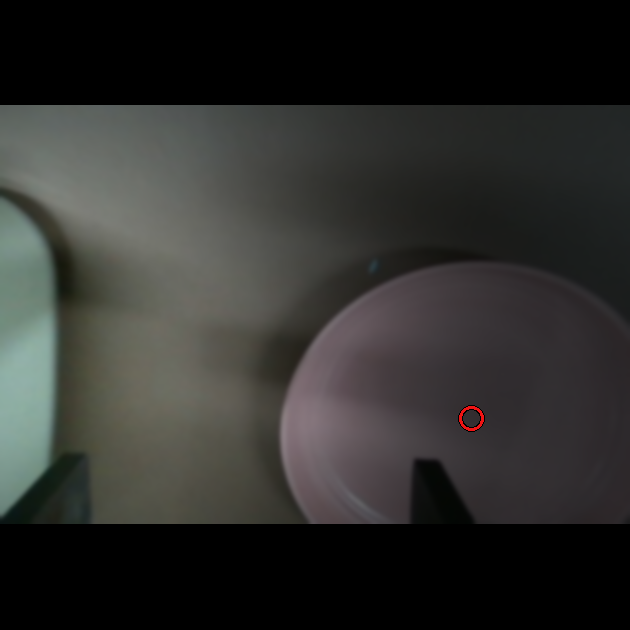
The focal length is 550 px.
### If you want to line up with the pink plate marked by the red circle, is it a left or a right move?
right

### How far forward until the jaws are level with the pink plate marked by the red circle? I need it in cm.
15.0 cm

